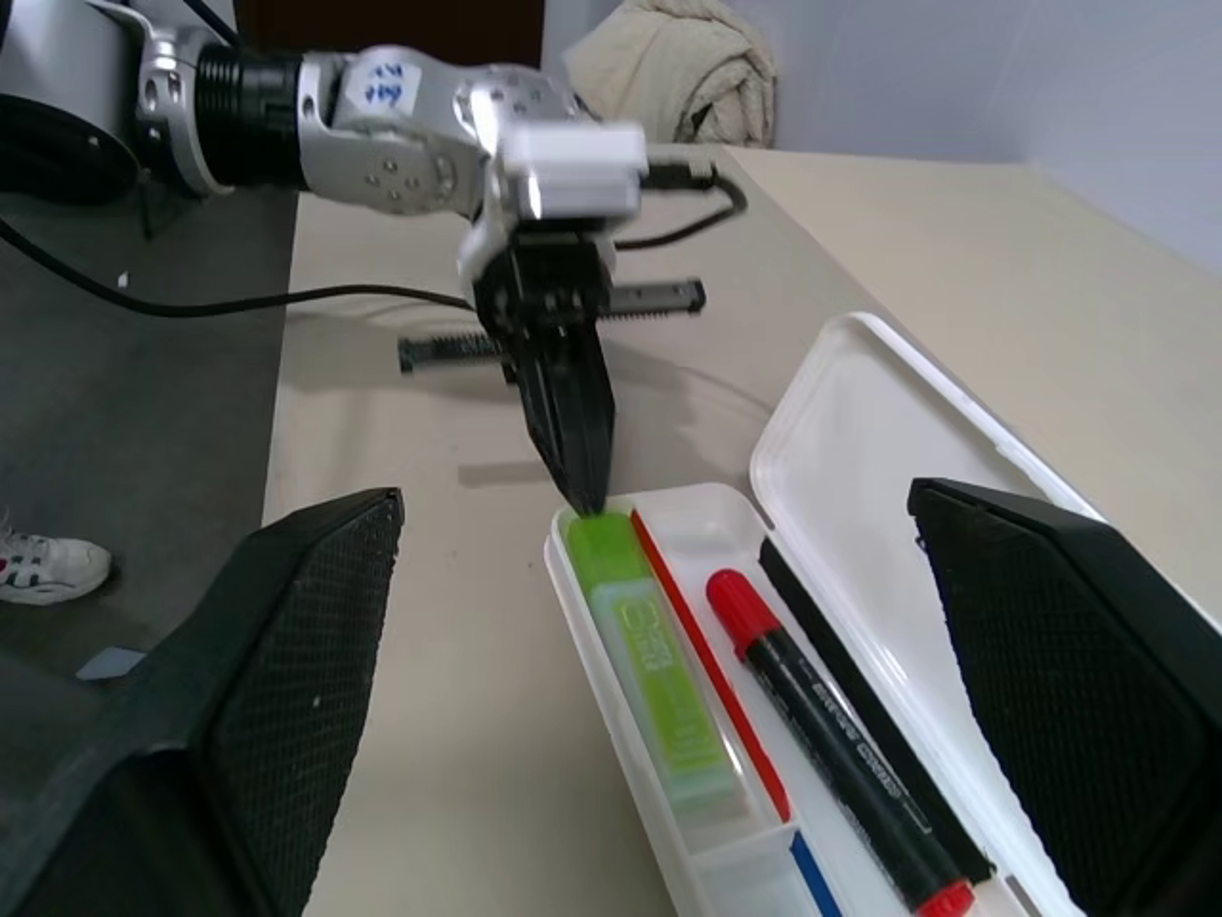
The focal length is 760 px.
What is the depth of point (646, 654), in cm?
26.6
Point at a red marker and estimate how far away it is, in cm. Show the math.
Location: (860, 778)
Edges: (813, 761), (858, 731)
Apparent span = sqrt((858 - 813)**2 + (761 - 731)**2) = 54 px
True span ~ 1.8 cm
Depth = focal length * true span / apparent span = 760 * 1.8 / 54 = 25.3 cm
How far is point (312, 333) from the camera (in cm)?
41.5
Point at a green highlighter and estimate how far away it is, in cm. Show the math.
Location: (631, 606)
Edges: (615, 672), (679, 646)
Apparent span = sqrt((679 - 615)**2 + (672 - 646)**2) = 69 px
True span ~ 2.5 cm
Depth = focal length * true span / apparent span = 760 * 2.5 / 69 = 27.5 cm
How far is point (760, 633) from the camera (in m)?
0.274
